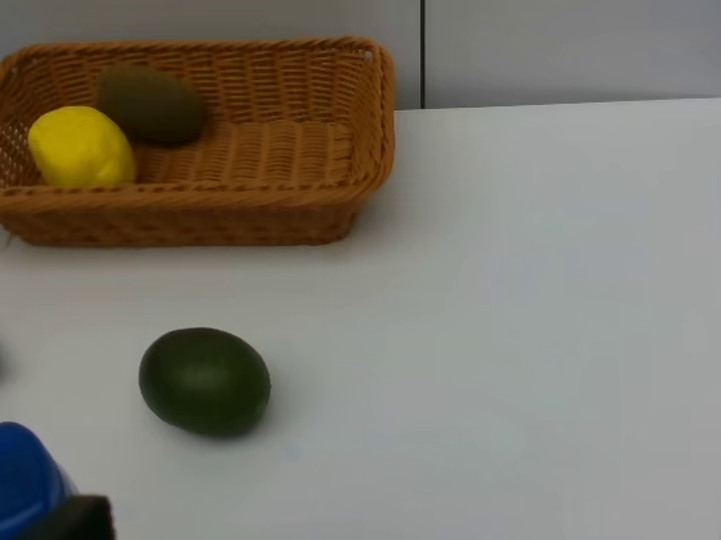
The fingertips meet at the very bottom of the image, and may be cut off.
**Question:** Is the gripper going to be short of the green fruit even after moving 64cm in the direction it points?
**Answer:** no

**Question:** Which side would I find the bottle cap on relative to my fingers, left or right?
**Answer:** The lateral correction needed for the bottle cap is to the left.

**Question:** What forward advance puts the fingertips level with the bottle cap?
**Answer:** The along-axis distance from the fingertips to the bottle cap works out to 11.4cm.

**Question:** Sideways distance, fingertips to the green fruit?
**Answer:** The left-right offset of the green fruit with respect to the end effector is 9.4cm to the left.

